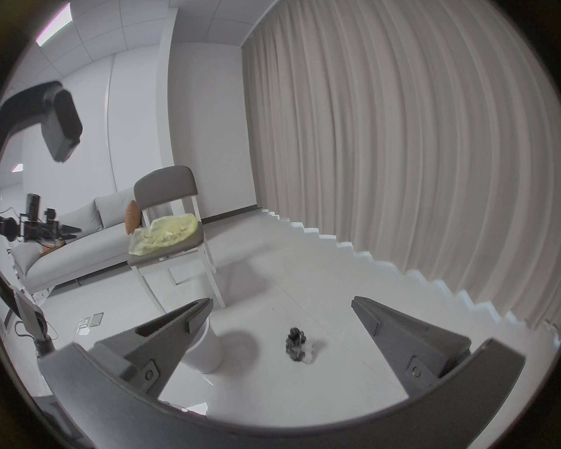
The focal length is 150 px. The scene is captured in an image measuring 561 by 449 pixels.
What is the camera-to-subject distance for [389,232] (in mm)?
849

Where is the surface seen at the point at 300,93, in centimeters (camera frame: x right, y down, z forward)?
(18.1, -120.3, 109.1)

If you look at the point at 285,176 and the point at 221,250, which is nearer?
the point at 221,250

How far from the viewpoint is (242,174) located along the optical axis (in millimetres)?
2269

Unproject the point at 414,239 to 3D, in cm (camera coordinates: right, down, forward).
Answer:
(79.7, 8.1, 70.8)

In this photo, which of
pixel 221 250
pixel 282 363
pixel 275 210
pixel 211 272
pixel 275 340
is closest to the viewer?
pixel 282 363

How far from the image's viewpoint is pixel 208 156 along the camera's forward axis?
6.309ft

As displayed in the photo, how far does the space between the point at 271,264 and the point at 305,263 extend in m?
0.264

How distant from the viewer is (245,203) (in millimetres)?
2454

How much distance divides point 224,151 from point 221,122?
17.23 inches

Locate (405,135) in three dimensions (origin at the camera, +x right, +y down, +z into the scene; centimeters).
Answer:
(67.3, -48.7, 58.5)

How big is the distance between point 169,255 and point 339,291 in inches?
35.03

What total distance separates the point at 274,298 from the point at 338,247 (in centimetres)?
70.5

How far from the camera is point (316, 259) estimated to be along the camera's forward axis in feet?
3.658

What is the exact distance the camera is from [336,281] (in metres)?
0.876

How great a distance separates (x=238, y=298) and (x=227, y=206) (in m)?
1.759

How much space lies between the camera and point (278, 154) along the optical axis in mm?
1641

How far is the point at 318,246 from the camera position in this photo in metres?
1.291

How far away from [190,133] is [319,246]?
218.3cm

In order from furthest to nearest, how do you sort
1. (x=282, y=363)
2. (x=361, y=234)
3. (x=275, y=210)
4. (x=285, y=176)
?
(x=275, y=210) → (x=285, y=176) → (x=361, y=234) → (x=282, y=363)

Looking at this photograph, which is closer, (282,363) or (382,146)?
(282,363)

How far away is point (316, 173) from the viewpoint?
52.85 inches

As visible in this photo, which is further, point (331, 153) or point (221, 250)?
point (221, 250)
